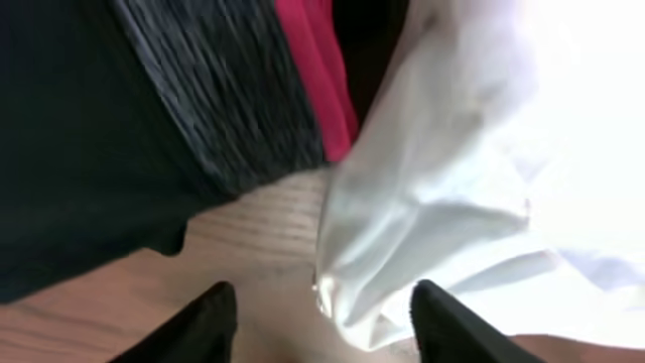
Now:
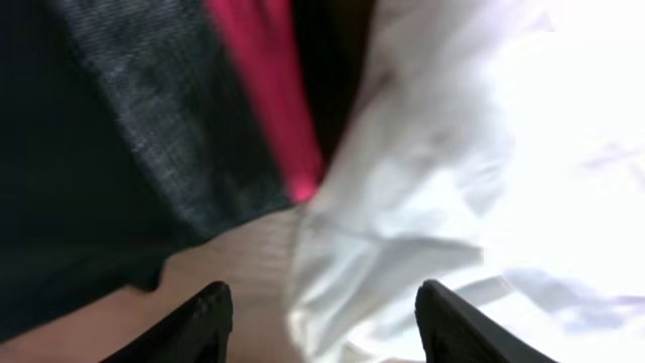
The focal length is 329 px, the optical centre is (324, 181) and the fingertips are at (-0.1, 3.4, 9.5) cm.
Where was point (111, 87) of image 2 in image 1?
[126, 16]
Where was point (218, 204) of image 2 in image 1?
[243, 157]
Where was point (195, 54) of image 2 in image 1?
out of view
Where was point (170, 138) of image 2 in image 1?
[192, 79]
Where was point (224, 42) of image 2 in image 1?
out of view
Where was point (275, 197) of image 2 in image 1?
[306, 151]
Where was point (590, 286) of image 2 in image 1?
out of view
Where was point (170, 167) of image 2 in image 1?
[192, 113]
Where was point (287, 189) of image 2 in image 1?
[320, 142]
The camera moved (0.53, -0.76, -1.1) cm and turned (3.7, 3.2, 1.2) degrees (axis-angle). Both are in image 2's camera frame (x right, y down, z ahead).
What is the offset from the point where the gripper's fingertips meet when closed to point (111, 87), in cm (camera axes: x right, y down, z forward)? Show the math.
Same point in image 1: (126, 16)
Lens distortion: small
With the camera's turn undone = (126, 16) rotated by (-3.7, -3.2, -1.2) degrees = (103, 41)
Shift in y = 41 - 87 = -46 px
Pixels from centre = 41 - 181 = -140 px
Depth = (focal length * move down - pixels from centre * move ahead) / shift = (329 * (-0.76) - (-140) * (-1.1)) / (-46) = (-250.04 - 154) / (-46) = -404.04 / (-46) = 8.8 cm
Right of the camera = (x - centre x) * depth / focal length = (111 - 324) * 8.8 / 329 = -5.7 cm
Down from the camera = (y - centre y) * depth / focal length = (87 - 181) * 8.8 / 329 = -2.5 cm
Offset = (right, down, depth) - fingertips = (-5.7, -2.5, 8.8) - (-0.1, 3.4, 9.5) = (-5.6, -5.9, -0.7) cm
Between the fingers? no
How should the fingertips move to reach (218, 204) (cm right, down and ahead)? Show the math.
Same point in image 1: (243, 157)
Lens distortion: small
With the camera's turn undone = (243, 157) rotated by (-3.7, -3.2, -1.2) degrees = (223, 180)
Shift in y = 180 - 204 = -24 px
Pixels from centre = 180 - 181 = -1 px
Depth = (focal length * move down - pixels from centre * move ahead) / shift = (329 * (-0.76) - (-1) * (-1.1)) / (-24) = (-250.04 - 1.1) / (-24) = -251.14 / (-24) = 10.5 cm
Right of the camera = (x - centre x) * depth / focal length = (218 - 324) * 10.5 / 329 = -3.4 cm
Down from the camera = (y - centre y) * depth / focal length = (204 - 181) * 10.5 / 329 = 0.7 cm
Offset = (right, down, depth) - fingertips = (-3.4, 0.7, 10.5) - (-0.1, 3.4, 9.5) = (-3.3, -2.7, 1.0) cm
Between the fingers? no
